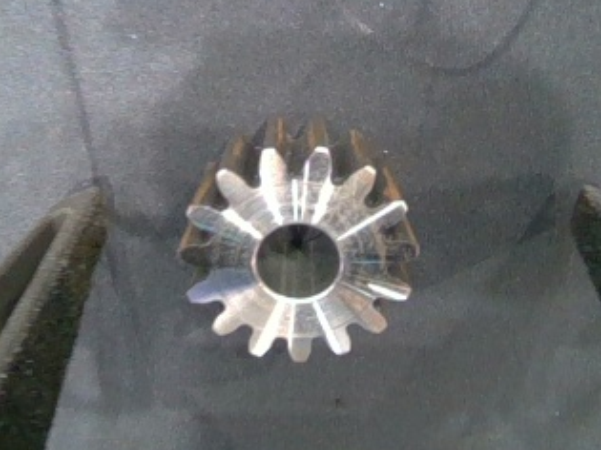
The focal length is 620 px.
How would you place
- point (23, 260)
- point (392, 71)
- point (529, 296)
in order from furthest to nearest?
point (529, 296), point (392, 71), point (23, 260)

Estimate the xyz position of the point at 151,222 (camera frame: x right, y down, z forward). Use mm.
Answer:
(-32, -1, 133)

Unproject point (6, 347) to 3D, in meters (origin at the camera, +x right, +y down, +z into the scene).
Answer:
(-0.039, 0.016, 0.081)

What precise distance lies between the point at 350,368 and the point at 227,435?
0.037 metres

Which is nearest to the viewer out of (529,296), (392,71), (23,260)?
(23,260)

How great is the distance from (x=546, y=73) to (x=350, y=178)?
1.86 inches

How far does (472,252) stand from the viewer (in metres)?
0.137

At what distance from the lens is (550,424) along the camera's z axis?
157 millimetres

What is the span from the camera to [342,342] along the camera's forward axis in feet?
0.379

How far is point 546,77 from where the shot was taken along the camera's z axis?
0.122 meters

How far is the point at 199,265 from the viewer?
0.109 m

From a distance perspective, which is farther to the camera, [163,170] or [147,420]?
[147,420]

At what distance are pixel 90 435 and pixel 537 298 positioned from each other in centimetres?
11.5

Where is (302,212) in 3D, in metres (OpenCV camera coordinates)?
(0.000, -0.002, 0.105)

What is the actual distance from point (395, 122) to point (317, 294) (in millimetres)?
39

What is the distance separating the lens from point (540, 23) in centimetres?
11.8

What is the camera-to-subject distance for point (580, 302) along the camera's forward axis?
0.143m

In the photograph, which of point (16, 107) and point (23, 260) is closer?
point (23, 260)

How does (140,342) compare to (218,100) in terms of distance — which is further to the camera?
(140,342)

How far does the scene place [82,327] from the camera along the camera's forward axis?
0.143 meters

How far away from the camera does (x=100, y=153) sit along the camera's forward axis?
0.416 feet

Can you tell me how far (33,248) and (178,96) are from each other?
0.042 m

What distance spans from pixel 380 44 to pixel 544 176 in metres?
0.044
